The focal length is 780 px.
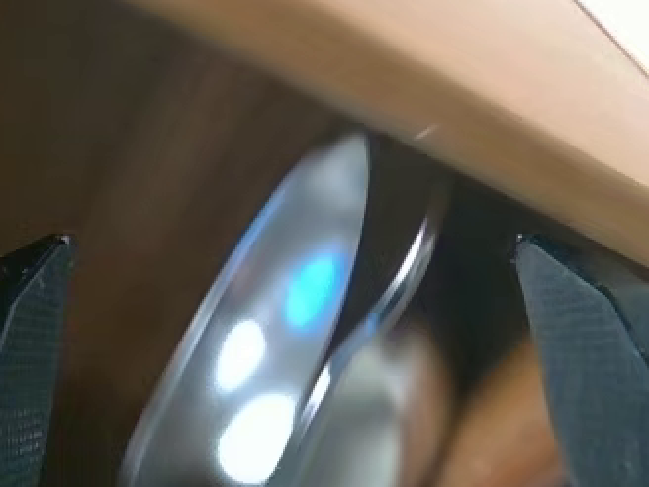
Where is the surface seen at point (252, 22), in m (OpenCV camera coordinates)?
(-0.009, -0.027, 0.093)

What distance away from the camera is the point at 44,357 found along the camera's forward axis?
0.304 ft

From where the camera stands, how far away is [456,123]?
10.5 cm

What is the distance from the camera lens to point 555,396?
107mm

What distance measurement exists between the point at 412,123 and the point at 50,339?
0.054 metres

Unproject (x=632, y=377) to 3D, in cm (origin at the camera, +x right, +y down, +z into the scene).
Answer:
(3.2, 1.4, 8.6)

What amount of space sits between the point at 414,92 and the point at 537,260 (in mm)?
31

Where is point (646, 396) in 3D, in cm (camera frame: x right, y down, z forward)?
(3.2, 1.5, 8.3)

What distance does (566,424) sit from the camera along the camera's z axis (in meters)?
0.103

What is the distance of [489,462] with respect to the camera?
188mm

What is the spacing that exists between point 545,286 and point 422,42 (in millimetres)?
38

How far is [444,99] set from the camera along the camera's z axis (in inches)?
4.08

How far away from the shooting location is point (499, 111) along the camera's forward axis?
10.6 centimetres

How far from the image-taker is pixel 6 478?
0.077 metres

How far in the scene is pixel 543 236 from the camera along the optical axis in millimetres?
128
